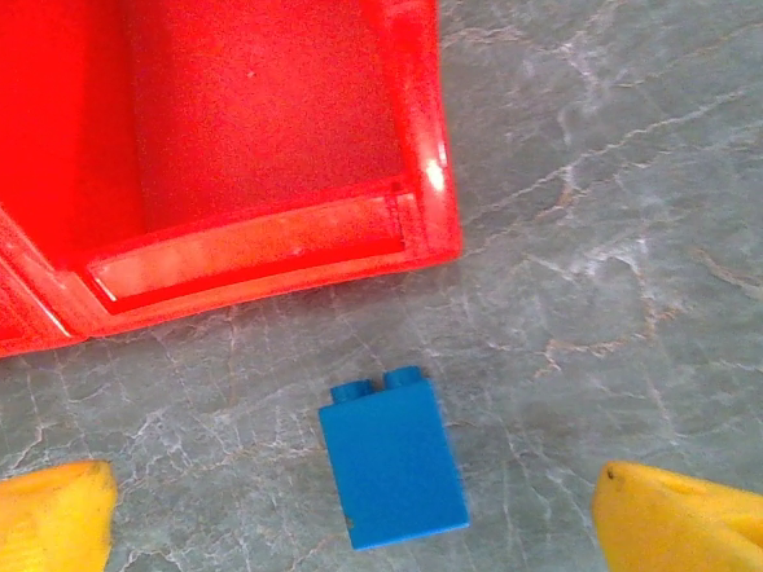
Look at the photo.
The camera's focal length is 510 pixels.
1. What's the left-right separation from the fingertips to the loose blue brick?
right by 0.4 in
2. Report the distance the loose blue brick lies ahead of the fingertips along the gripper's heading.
1.3 in
